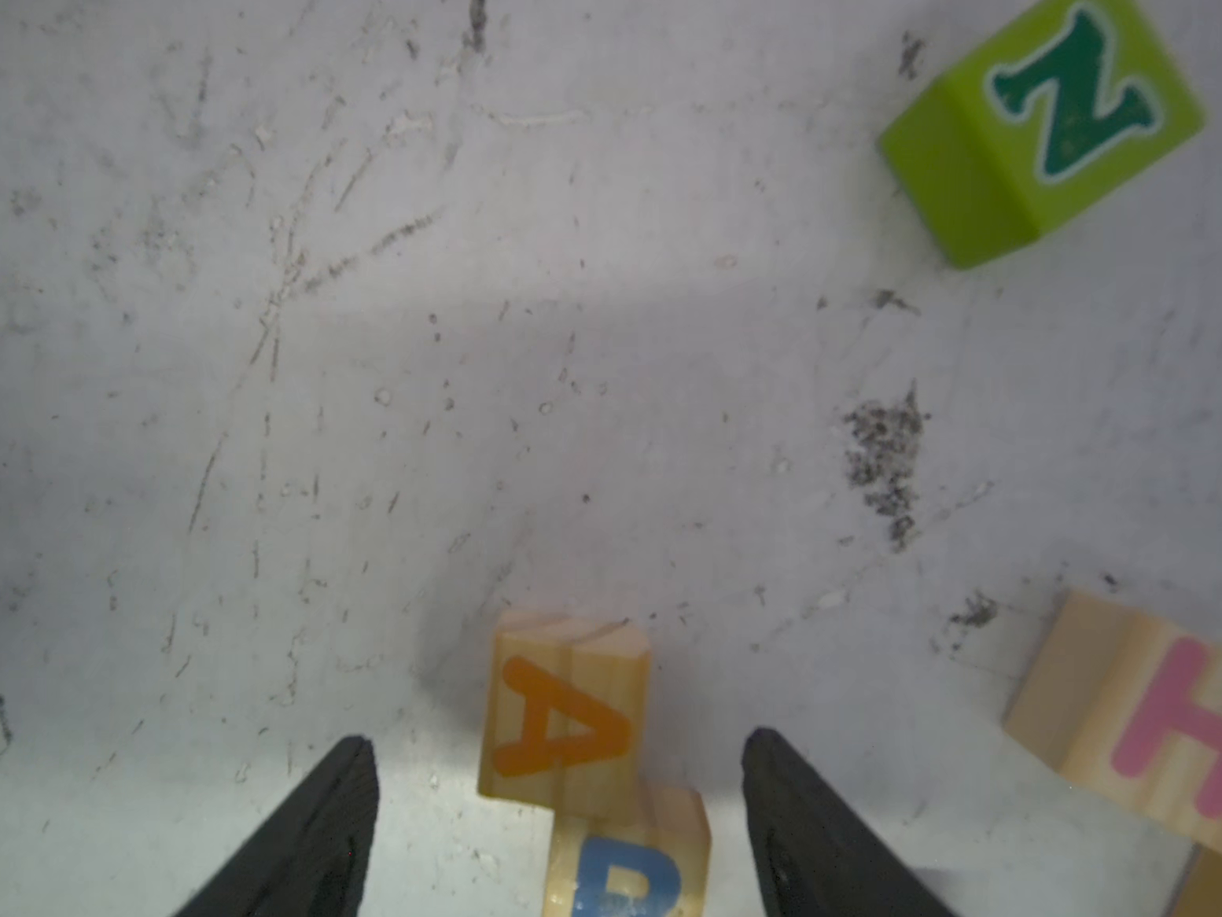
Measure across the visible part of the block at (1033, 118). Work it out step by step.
Real span ≈ 2.9 cm
Edge pixels: (983, 42), (1091, 204)
Span in the image = √((1091 − 983)² + (204 − 42)²) = 195 px
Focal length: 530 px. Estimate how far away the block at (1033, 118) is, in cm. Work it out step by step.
Depth = focal length × real span / span in the image = 530 × 2.9 / 195 = 7.9 cm
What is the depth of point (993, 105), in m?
0.082
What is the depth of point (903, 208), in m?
0.102
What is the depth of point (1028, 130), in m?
0.081
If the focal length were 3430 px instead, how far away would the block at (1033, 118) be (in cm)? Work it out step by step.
Depth = focal length × real span / span in the image = 3430 × 2.9 / 195 = 51.0 cm
